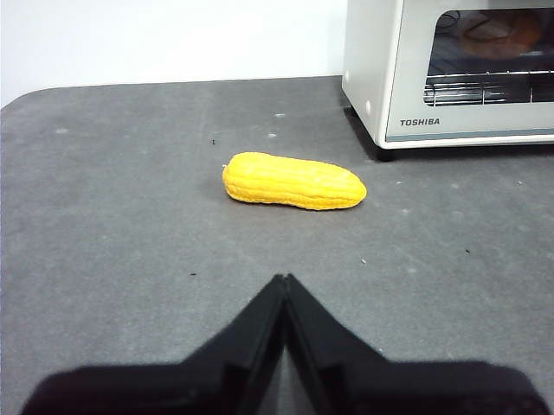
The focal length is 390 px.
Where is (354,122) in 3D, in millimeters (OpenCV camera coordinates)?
(99, -120, 547)

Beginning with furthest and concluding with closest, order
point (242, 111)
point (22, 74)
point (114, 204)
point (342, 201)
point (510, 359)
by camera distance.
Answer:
point (22, 74) → point (242, 111) → point (114, 204) → point (342, 201) → point (510, 359)

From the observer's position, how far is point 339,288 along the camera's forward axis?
285 millimetres

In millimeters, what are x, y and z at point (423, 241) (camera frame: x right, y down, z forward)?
(116, 28, 326)

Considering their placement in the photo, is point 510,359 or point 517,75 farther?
point 517,75

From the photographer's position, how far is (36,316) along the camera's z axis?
270mm

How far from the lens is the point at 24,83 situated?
69.6 cm

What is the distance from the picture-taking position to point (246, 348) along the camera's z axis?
8.4cm

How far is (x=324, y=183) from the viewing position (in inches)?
13.82

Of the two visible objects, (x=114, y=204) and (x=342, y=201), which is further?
(x=114, y=204)

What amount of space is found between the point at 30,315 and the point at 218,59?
22.03 inches

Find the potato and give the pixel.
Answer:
[499,32]

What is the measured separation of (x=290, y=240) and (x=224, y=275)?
0.213ft

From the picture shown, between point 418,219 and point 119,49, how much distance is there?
0.596m

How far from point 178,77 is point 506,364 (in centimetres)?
67.2

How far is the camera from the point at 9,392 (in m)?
0.223

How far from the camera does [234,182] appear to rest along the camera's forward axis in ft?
1.193

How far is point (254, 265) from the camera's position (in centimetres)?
30.7
